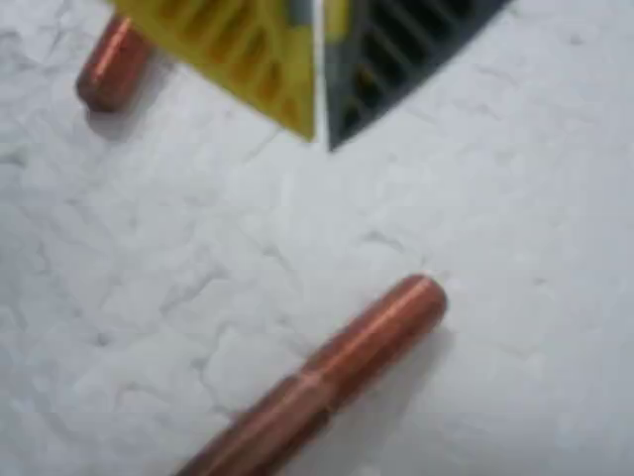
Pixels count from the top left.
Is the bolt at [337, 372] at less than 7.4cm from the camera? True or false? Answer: False
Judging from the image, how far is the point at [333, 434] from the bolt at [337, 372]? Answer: 5.3cm
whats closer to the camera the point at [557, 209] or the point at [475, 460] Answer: The point at [557, 209]
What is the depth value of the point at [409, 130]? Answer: 14.7cm
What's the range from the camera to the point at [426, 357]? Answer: 18.2cm
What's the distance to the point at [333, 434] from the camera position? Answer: 19.8cm
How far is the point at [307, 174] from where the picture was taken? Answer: 15.5cm
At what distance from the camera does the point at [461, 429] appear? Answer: 19.1cm
